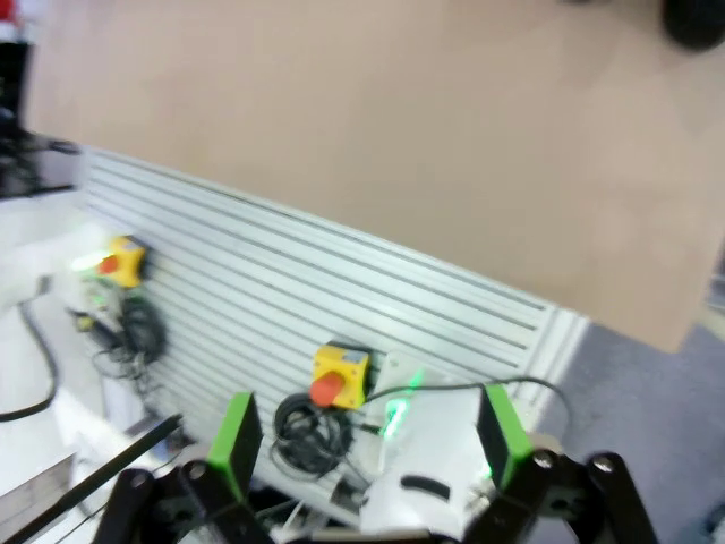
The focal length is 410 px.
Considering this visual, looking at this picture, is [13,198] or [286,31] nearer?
[286,31]

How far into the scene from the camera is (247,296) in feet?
2.214

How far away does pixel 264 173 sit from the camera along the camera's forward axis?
0.452 metres

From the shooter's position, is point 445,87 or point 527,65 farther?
point 445,87

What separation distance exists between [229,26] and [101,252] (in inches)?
22.65

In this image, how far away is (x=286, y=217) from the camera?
1.987 feet

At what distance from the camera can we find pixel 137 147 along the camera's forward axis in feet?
1.683

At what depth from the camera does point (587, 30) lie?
286 mm

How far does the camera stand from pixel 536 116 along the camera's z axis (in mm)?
329

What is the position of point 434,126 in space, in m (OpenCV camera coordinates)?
(0.068, -0.146, 0.367)

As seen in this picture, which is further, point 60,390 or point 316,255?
point 60,390

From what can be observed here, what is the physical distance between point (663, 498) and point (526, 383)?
141.4 centimetres

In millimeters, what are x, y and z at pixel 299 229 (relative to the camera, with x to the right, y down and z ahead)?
(-93, -76, 603)

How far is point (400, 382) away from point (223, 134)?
0.420 metres

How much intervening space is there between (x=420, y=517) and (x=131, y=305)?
70.5cm

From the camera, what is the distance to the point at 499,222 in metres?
0.369

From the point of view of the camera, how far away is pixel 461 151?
14.34 inches

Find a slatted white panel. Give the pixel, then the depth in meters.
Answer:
(339,300), 0.610 meters
